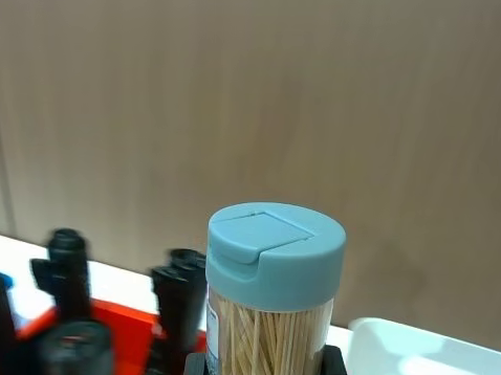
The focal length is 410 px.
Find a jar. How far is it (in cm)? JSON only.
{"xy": [275, 256], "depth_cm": 11.5}
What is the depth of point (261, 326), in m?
0.122
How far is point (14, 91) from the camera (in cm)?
56.1
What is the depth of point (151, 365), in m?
0.388
